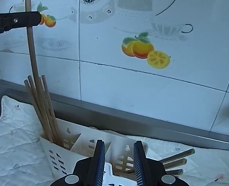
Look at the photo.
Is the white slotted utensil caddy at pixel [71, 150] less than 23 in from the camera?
Yes.

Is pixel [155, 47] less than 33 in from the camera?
Yes.

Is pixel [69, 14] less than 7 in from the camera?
No.

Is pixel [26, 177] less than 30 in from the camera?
Yes.

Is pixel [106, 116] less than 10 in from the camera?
No.

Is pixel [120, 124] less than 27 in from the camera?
Yes.

